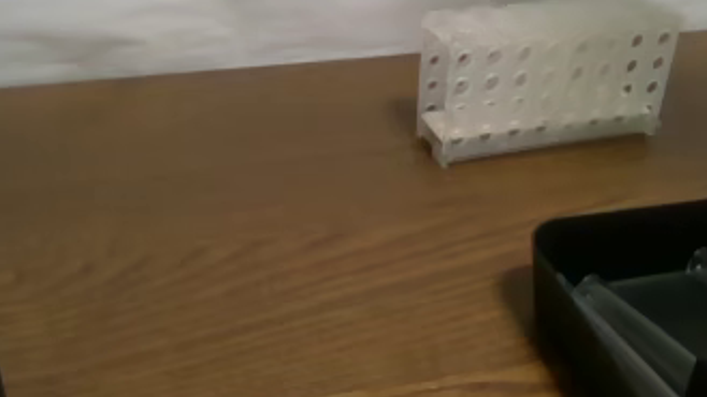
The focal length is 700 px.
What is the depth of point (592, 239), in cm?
36.2
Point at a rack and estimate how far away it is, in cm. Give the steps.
Location: (546, 76)
Edge pixels: (417, 90), (672, 65)
Size in the image = √((672 − 417)² + (90 − 65)²) = 256 px
Actual size ≈ 18.6 cm
Depth = focal length × actual size ÷ size in the image = 700 × 18.6 ÷ 256 = 50.9 cm
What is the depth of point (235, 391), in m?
0.317
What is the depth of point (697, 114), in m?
0.556
